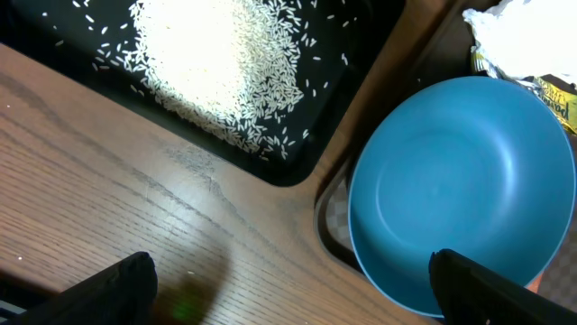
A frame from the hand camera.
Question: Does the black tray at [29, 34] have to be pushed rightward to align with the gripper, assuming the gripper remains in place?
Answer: Yes.

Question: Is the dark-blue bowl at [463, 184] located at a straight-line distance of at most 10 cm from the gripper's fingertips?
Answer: No.

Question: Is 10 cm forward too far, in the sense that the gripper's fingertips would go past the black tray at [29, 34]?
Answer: No.

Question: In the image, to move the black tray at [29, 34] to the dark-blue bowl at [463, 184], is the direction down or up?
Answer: Down.

